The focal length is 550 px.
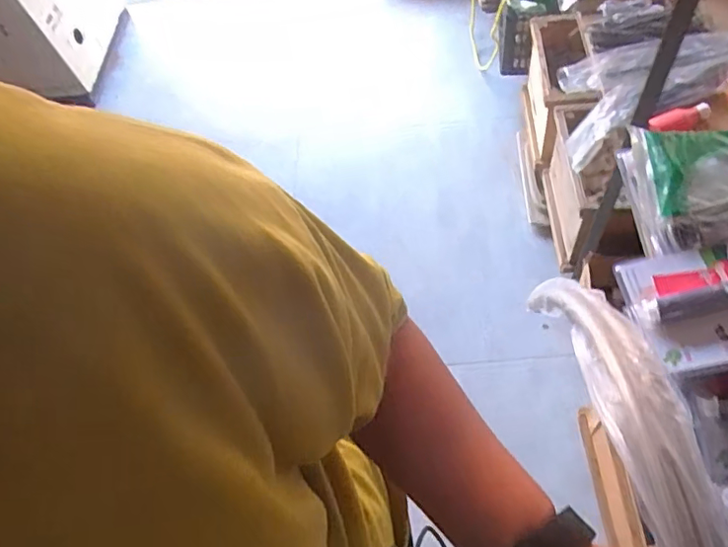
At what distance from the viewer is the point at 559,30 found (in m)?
1.394

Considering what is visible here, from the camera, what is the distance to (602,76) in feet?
3.374

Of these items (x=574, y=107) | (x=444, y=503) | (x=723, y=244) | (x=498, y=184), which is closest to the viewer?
(x=444, y=503)

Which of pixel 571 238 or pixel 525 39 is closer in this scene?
pixel 571 238

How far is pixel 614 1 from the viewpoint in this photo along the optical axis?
112.5cm

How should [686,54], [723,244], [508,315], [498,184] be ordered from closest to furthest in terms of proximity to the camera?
[723,244]
[686,54]
[508,315]
[498,184]

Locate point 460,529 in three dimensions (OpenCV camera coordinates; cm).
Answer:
(5.6, 14.6, 31.6)

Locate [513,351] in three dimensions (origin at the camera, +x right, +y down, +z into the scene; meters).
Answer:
(0.390, 0.203, 1.404)

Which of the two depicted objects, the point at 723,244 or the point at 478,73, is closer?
the point at 723,244

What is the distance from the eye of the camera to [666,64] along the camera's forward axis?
721 millimetres

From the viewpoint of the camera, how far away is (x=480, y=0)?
6.242 feet

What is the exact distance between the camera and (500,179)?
1.890m

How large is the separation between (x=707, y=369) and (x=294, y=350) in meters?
0.640

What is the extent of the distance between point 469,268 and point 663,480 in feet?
4.592

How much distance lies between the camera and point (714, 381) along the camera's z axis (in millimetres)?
659

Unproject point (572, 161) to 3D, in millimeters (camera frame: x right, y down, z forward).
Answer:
(410, -220, 1038)

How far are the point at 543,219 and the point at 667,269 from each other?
82.0cm

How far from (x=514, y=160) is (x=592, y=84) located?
2.713 ft

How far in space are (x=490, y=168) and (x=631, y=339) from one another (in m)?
1.672

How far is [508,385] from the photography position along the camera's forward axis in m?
1.345

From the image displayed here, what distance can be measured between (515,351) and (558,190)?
44.7cm

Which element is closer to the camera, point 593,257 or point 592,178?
point 593,257

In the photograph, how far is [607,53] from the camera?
1037 mm
